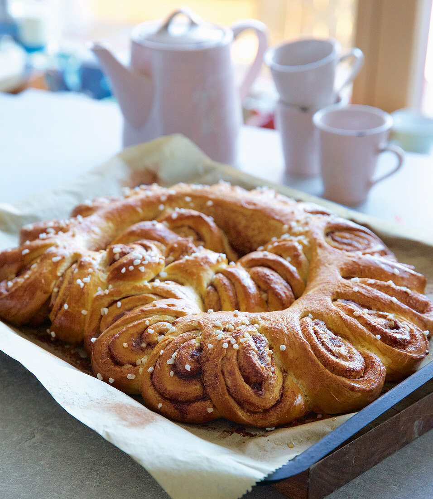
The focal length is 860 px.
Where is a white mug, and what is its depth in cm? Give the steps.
Location: (353, 150)
Opposite edges: (346, 204), (358, 105)
Apparent size = sqrt((358 - 346)**2 + (204 - 105)**2) = 100 px
True size ~ 11.8 cm
Distance = focal length * true size / apparent size = 860 * 11.8 / 100 = 101.5 cm
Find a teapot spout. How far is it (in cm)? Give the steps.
Location: (127, 86)
Opposite edges: (98, 42), (147, 120)
Apparent size = sqrt((147 - 98)**2 + (120 - 42)**2) = 92 px
True size ~ 11.1 cm
Distance = focal length * true size / apparent size = 860 * 11.1 / 92 = 103.8 cm
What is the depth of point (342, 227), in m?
0.877
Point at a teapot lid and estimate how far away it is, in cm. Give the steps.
Location: (185, 31)
Opposite edges: (137, 26), (227, 31)
Apparent size = sqrt((227 - 137)**2 + (31 - 26)**2) = 90 px
True size ~ 10.8 cm
Distance = focal length * true size / apparent size = 860 * 10.8 / 90 = 103.2 cm
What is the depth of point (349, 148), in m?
0.989
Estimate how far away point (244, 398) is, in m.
0.725
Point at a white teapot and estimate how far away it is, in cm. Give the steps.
Location: (184, 82)
Opposite edges: (101, 66), (245, 94)
Apparent size = sqrt((245 - 101)**2 + (94 - 66)**2) = 147 px
True size ~ 17.7 cm
Distance = focal length * true size / apparent size = 860 * 17.7 / 147 = 103.6 cm
